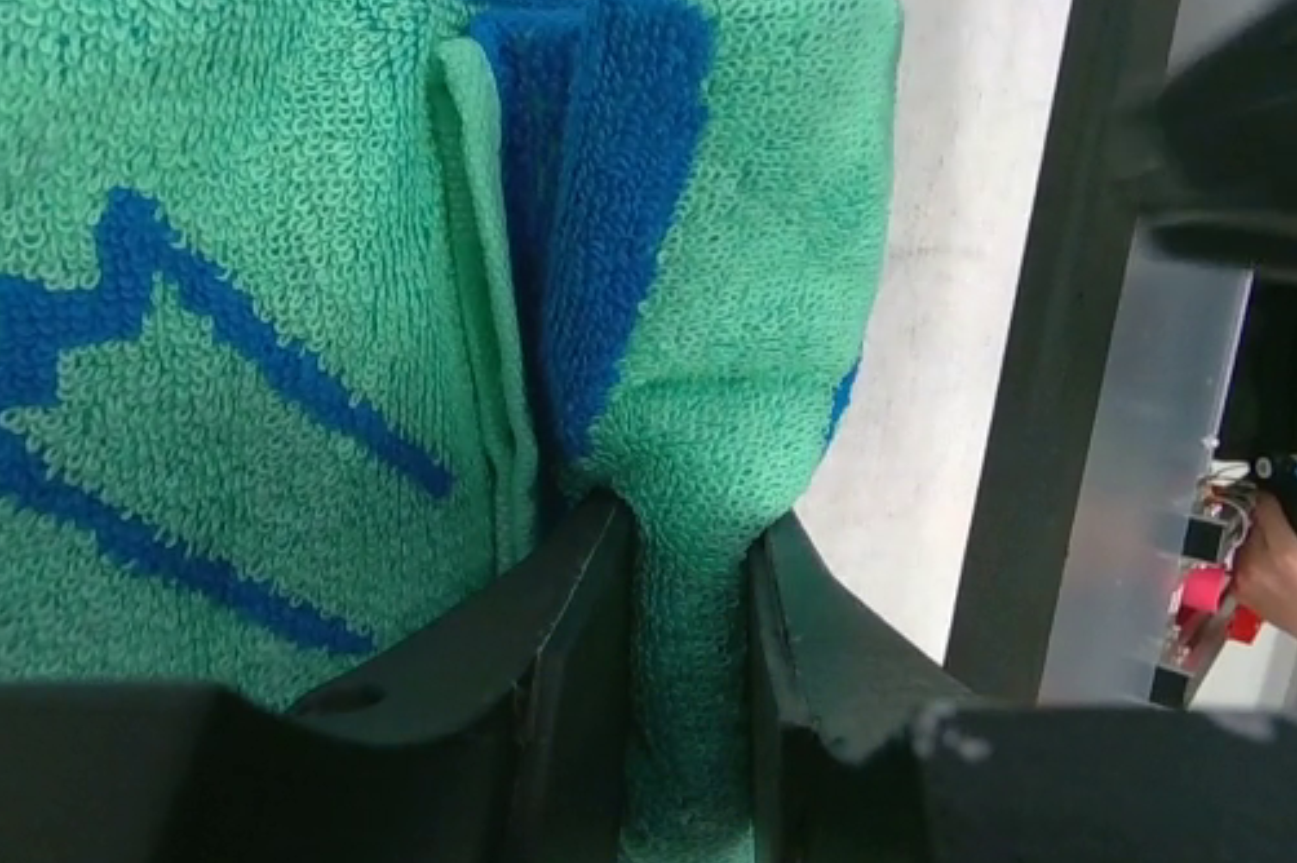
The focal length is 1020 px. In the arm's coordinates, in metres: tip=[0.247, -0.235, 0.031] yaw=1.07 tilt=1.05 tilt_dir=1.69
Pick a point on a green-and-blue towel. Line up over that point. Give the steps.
Green-and-blue towel: pixel (231, 195)
Where the gripper would land: (598, 479)
Offset right in the picture: about -0.053 m
Offset up in the picture: about 0.052 m
Picture right, in the arm's axes = (cos(yaw), sin(yaw)) = (cos(1.07), sin(1.07)) = (0.480, 0.877)
Picture up, in the arm's axes = (-sin(yaw), cos(yaw)) = (-0.877, 0.480)
Move = offset right * picture right + offset up * picture up = -0.053 * (0.480, 0.877) + 0.052 * (-0.877, 0.480) = (-0.071, -0.022) m
Goal = tip + move = (0.247, -0.235) + (-0.071, -0.022) = (0.176, -0.257) m
Distance to move = sqrt((-0.071)^2 + (-0.022)^2) = 0.074 m
Lined up before moving (within 0.02 m)? 0.074 >= 0.02, so no
